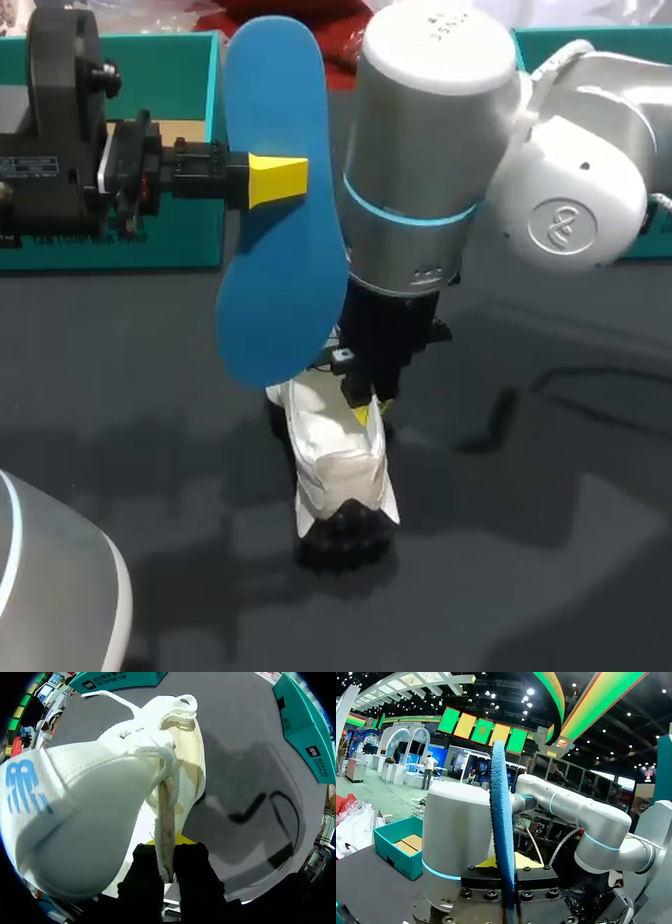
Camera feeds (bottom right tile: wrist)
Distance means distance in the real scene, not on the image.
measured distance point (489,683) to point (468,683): 2.9 feet
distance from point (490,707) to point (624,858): 26.8 feet
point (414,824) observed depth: 2.7 feet
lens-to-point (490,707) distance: 21.7 feet
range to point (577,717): 15.0 feet
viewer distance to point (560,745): 22.0 feet
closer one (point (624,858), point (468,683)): point (624,858)
